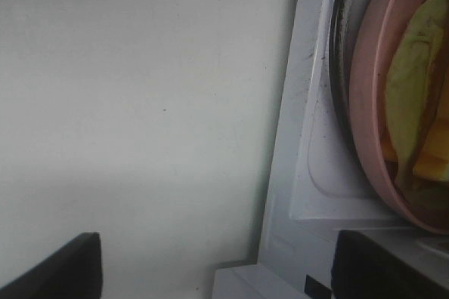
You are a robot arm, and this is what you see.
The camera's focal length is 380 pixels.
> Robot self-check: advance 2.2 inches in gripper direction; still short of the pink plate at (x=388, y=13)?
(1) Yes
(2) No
1
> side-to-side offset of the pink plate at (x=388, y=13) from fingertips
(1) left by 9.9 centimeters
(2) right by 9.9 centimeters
2
